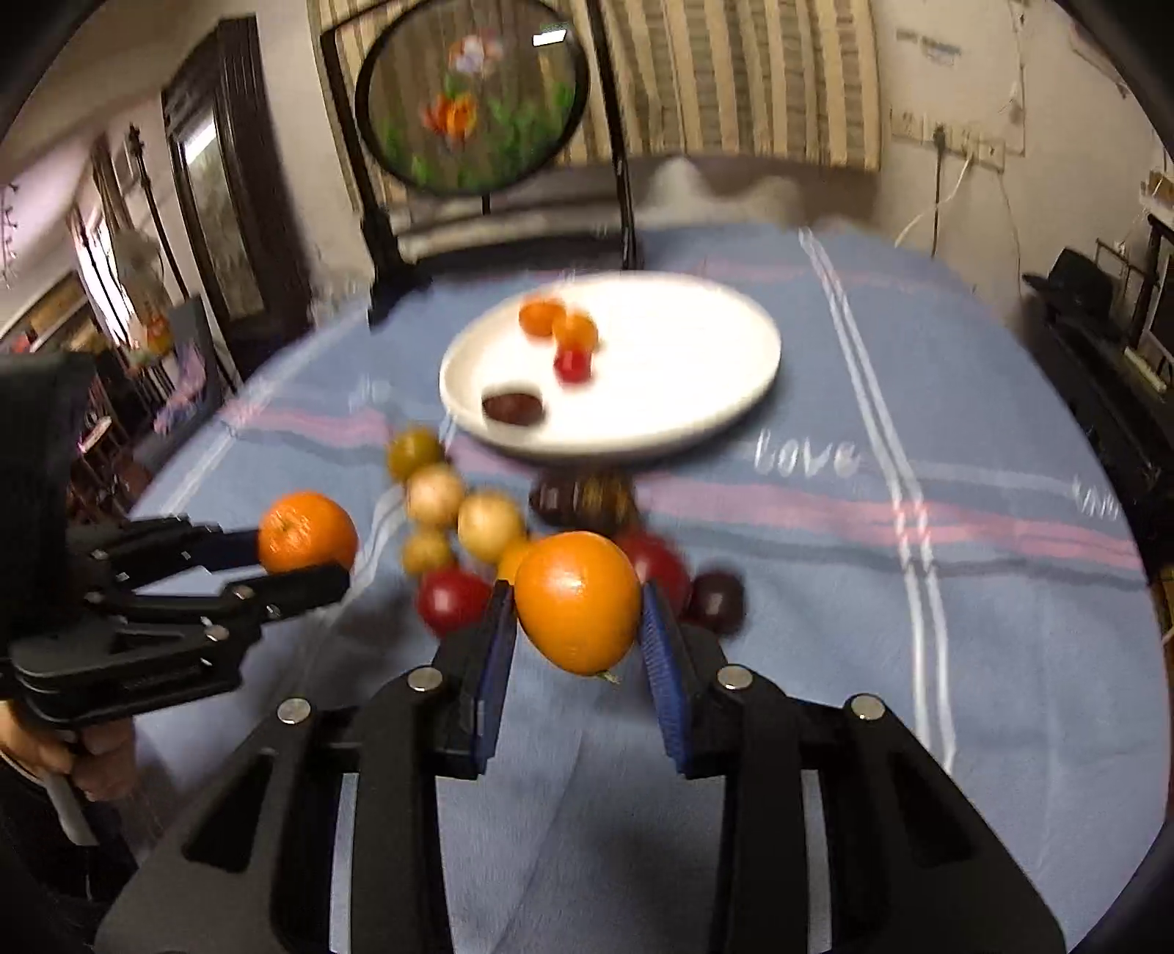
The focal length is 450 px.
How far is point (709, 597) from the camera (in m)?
0.18
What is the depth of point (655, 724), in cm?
16.4
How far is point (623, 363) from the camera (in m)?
0.35
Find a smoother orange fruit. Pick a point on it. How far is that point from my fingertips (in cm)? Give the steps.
Where the fingertips would meet: at (584, 603), depth ≈ 12.9 cm
Smoother orange fruit: at (578, 602), depth ≈ 10.7 cm
Forward = object depth - fingertip depth = 10.7 - 12.9 = -2.2 cm
Right of the fingertips ≈ -0.2 cm
Down from the fingertips ≈ -0.6 cm
Straight-line distance = sqrt(forward^2 + right^2 + down^2) = sqrt((-2.2)^2 + (-0.2)^2 + (-0.6)^2) = 2.3 cm
